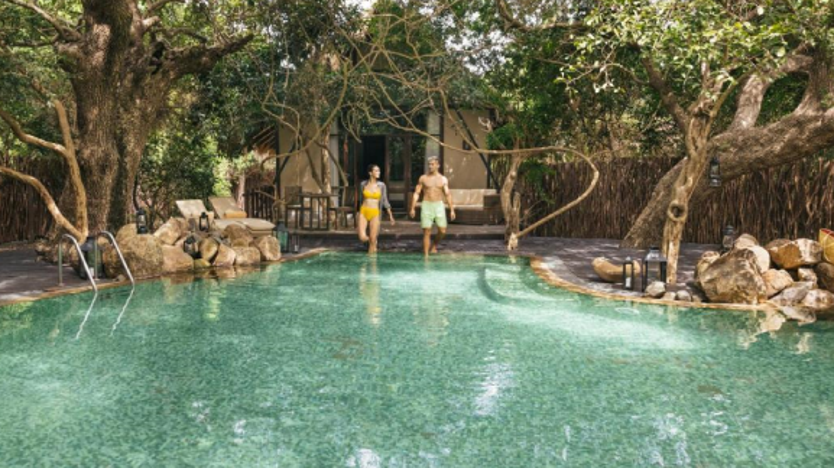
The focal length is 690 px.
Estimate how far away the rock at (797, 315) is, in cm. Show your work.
Opposite edges: (779, 311), (815, 315)
Real size ≈ 34.4 cm
Size in the image = √((815 − 779)² + (315 − 311)²) = 36 px
Distance from the camera = focal length × real size ÷ size in the image = 690 × 34.4 ÷ 36 = 659.3 cm
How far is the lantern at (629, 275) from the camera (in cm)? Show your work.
Opposite edges: (628, 257), (629, 289)
Real size ≈ 35.7 cm
Size in the image = √((629 − 628)² + (289 − 257)²) = 32 px
Distance from the camera = focal length × real size ÷ size in the image = 690 × 35.7 ÷ 32 = 769.8 cm
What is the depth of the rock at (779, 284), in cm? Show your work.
Opposite edges: (764, 282), (794, 282)
Real size ≈ 30.7 cm
Size in the image = 794 − 764 = 30 px
Distance from the camera = focal length × real size ÷ size in the image = 690 × 30.7 ÷ 30 = 706.1 cm
